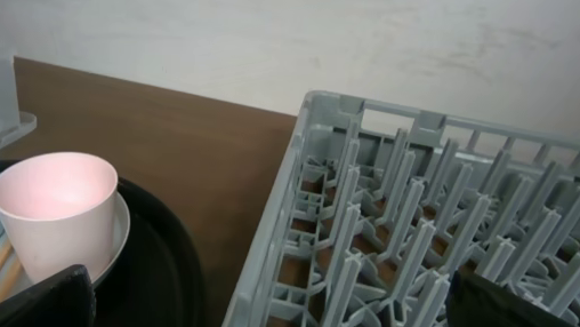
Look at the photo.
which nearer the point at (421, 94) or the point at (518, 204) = The point at (518, 204).
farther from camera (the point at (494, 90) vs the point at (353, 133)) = The point at (494, 90).
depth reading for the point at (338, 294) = 0.238 m.
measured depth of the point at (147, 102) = 0.594 m.
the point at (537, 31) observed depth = 0.519 m.
